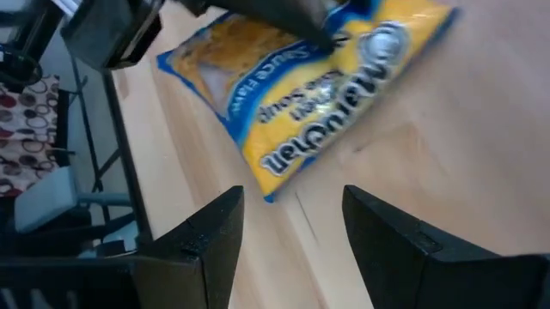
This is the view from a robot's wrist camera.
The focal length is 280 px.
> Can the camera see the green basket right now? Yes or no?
No
> Any packet in view? Yes or no?
Yes
